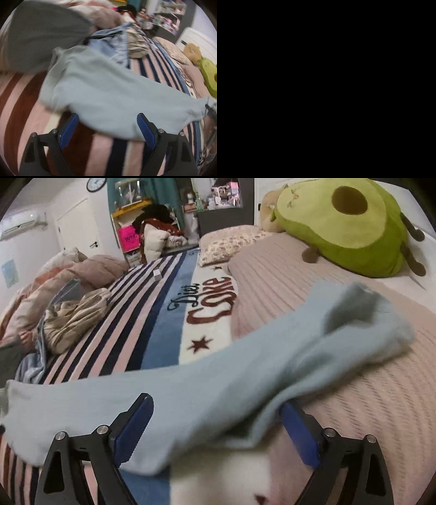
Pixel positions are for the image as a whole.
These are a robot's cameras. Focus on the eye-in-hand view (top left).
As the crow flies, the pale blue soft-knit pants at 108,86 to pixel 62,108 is 111 millimetres.
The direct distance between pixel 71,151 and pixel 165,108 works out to 241 millimetres.
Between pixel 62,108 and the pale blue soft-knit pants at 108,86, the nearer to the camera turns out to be pixel 62,108.
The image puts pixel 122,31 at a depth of 279 millimetres.
